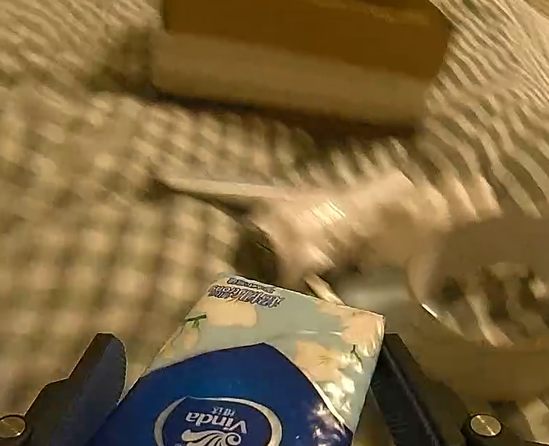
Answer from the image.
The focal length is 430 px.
Comparing how far the surface at (450, 372) and the cardboard box seen at (298, 32) are from the camera, the nearer is the surface at (450, 372).
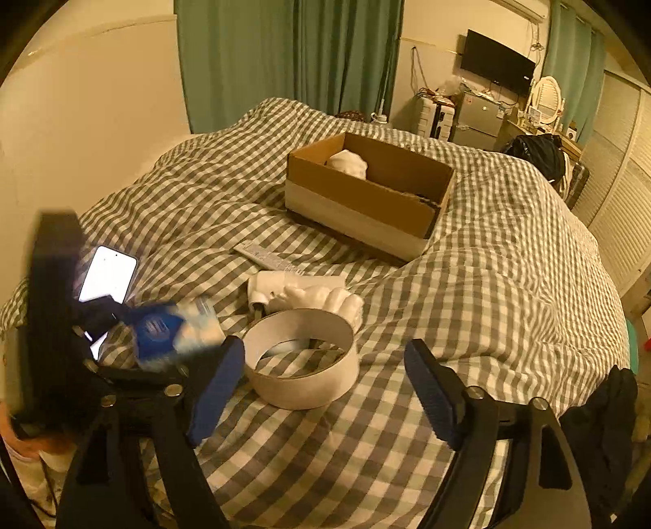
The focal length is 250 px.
Comparing how far the tissue pack seen at (171, 332) and the phone seen at (108, 279) are from the camera, the nearer is the tissue pack.
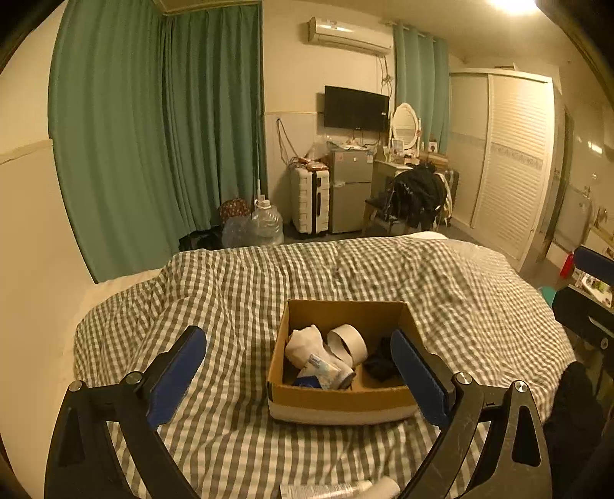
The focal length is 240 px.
Comparing how far the checked bed cover seen at (230, 291) and the blue tissue pack seen at (322, 374) are from the camera, the nearer is the blue tissue pack.
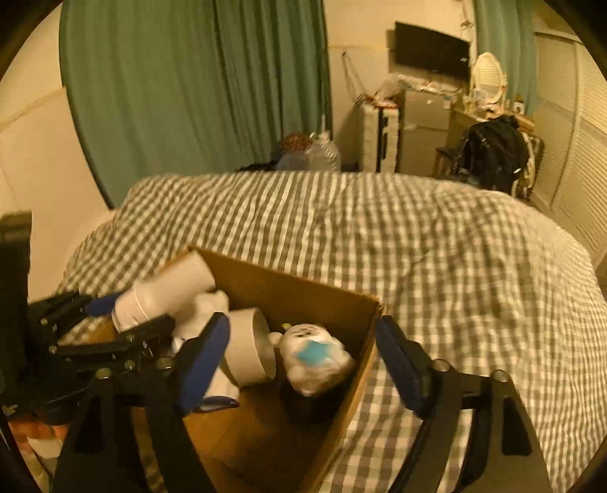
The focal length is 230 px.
Comparing how far the green curtain seen at (197, 83) and the dryer seen at (167, 296) are from the camera, the nearer is the dryer.
